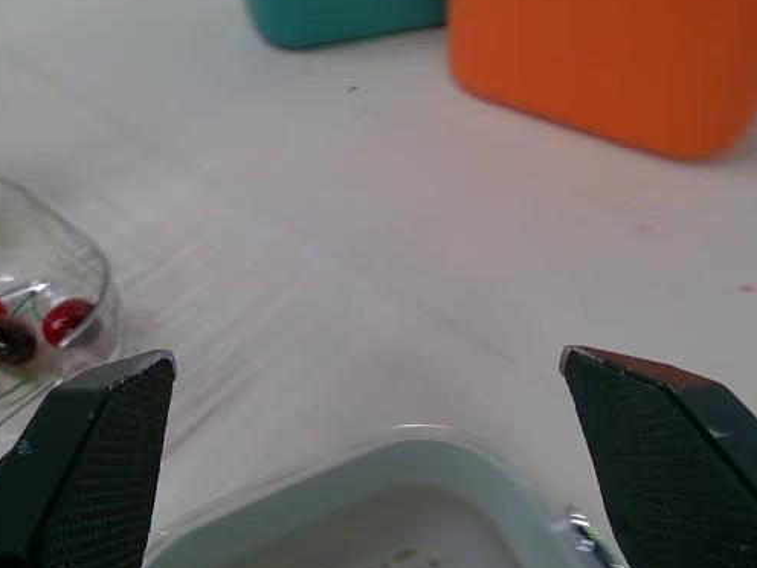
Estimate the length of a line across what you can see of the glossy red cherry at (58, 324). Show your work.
Real span ≈ 2.9 cm
Opposite edges: (45, 338), (83, 299)
Apparent span = √((83 - 45)² + (338 - 299)²) = 54 px
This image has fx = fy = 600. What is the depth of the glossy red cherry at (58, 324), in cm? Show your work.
Depth = focal length × real span / apparent span = 600 × 2.9 / 54 = 32.2 cm
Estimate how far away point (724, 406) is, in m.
0.070
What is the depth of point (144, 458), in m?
0.085
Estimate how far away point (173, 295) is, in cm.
36.3
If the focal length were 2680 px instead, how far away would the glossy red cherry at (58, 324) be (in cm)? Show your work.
Depth = focal length × real span / apparent span = 2680 × 2.9 / 54 = 143.9 cm
